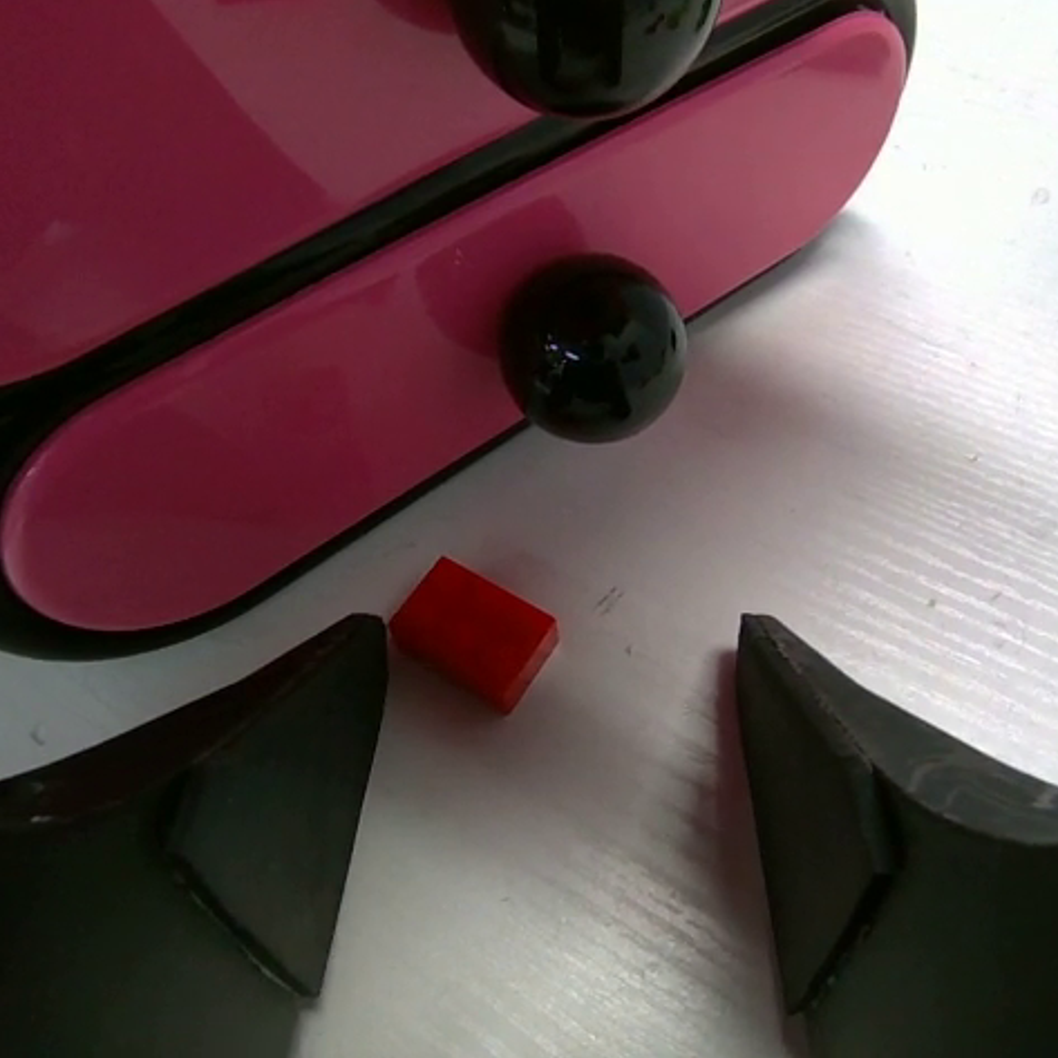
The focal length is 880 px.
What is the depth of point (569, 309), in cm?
13.2
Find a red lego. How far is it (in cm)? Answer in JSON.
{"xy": [473, 629], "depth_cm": 14.5}
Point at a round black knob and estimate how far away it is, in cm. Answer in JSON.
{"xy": [596, 338], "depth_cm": 13.2}
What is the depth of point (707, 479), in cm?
16.6
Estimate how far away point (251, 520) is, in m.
0.136
